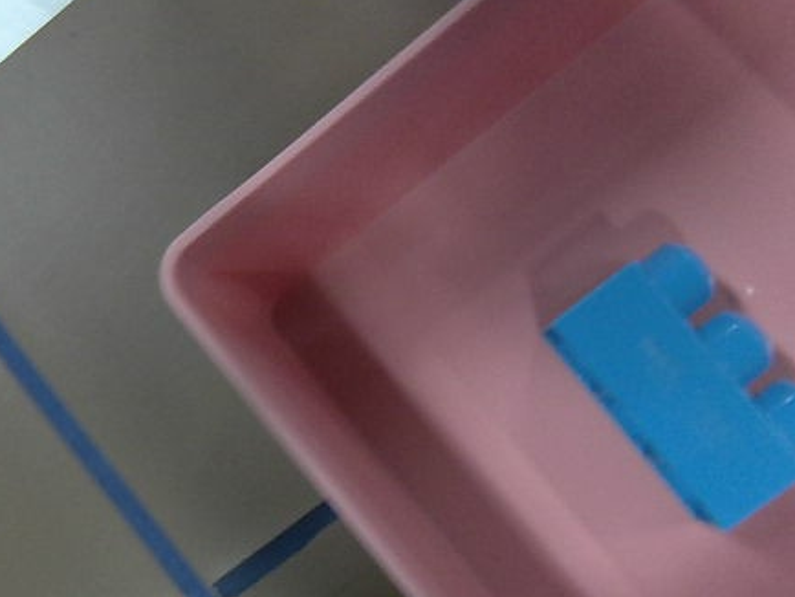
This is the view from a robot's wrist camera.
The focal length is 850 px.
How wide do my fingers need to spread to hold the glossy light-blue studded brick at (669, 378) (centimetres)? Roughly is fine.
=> I'd estimate 6 cm.
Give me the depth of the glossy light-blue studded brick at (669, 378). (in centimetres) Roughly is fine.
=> Maybe 30 cm.
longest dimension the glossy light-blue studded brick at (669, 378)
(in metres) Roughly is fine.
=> About 0.09 m, I think.
